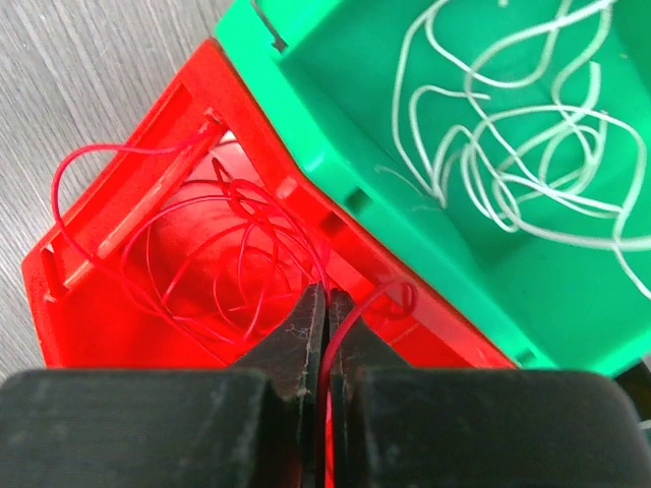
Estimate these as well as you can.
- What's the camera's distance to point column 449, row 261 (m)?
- That's 0.131 metres.
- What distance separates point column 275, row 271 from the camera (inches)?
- Estimated at 8.4 inches.
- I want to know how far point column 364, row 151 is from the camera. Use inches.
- Somewhere near 5.7 inches.
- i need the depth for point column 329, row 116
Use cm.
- Around 14.0 centimetres.
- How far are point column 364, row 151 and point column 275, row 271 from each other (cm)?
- About 9.0 centimetres apart.
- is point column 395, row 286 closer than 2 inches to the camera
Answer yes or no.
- No.
